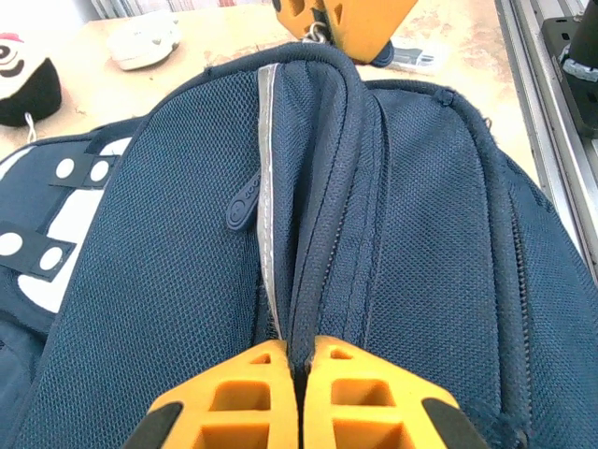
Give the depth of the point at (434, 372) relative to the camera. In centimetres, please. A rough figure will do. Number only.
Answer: 9
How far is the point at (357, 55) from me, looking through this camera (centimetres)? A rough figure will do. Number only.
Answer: 14
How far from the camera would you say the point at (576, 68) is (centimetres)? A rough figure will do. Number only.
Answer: 34
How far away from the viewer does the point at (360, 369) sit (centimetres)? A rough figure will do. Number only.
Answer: 7
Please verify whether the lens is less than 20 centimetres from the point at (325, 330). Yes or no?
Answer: Yes
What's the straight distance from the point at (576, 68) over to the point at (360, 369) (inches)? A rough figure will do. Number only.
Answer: 16
